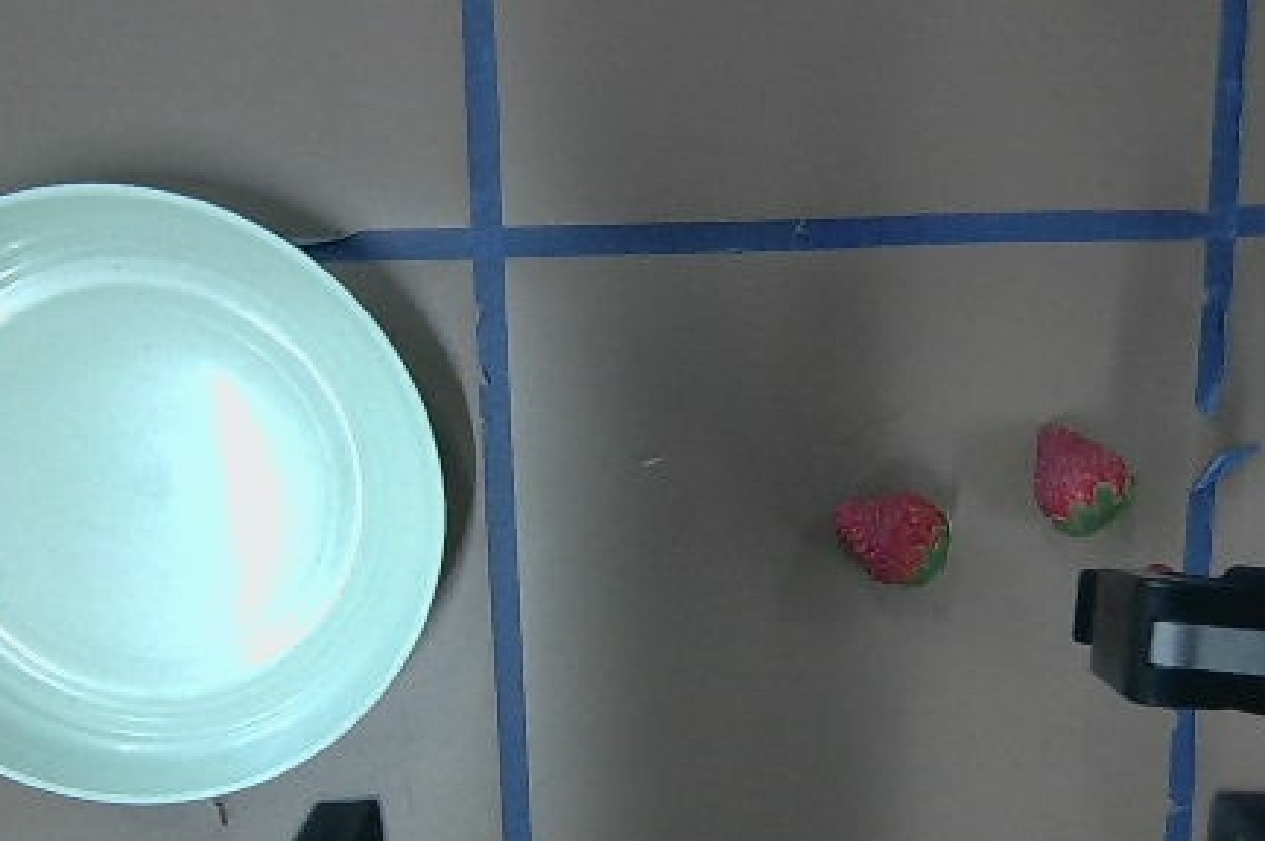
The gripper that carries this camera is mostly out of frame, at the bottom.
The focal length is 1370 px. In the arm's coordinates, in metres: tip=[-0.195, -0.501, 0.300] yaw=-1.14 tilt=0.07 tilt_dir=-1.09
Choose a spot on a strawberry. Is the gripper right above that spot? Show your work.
Strawberry: pixel (895, 532)
Spot straight below the gripper: (685, 436)
Offset right in the image: about 0.065 m
Offset up in the image: about -0.029 m
Image right, in the arm's axes = (cos(yaw), sin(yaw)) = (cos(-1.14), sin(-1.14)) = (0.418, -0.909)
Image up, in the arm's axes = (-sin(yaw), cos(yaw)) = (0.909, 0.418)
Move = offset right * image right + offset up * image up = 0.065 * (0.418, -0.909) + (-0.029) * (0.909, 0.418) = (0.001, -0.071) m
Target = tip + move = (-0.195, -0.501) + (0.001, -0.071) = (-0.194, -0.572) m
Distance to move = sqrt(0.001^2 + (-0.071)^2) = 0.071 m
Lined up (within 0.02 m)? 0.071 >= 0.02, so no
